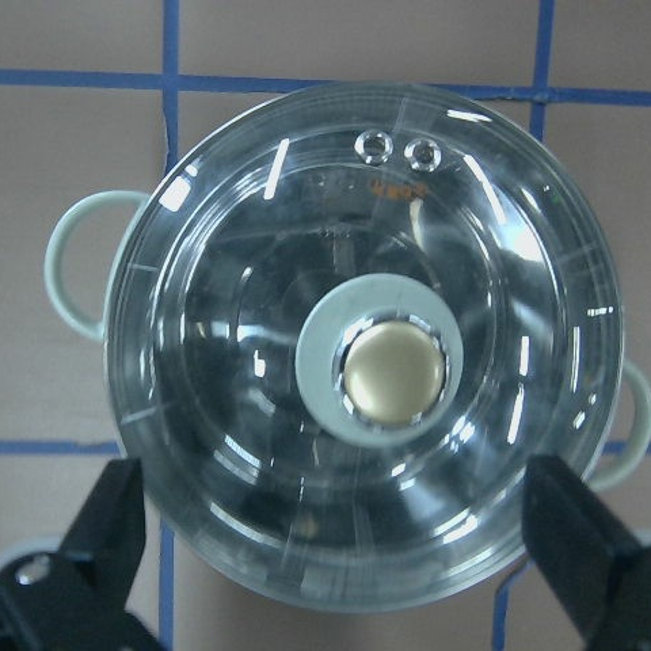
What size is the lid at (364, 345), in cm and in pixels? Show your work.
Actual span ~ 24.1 cm
Edges: (364, 84), (364, 609)
Apparent span = 609 - 84 = 525 px
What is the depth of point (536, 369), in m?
0.324
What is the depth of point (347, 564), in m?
0.307
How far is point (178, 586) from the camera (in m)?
0.445
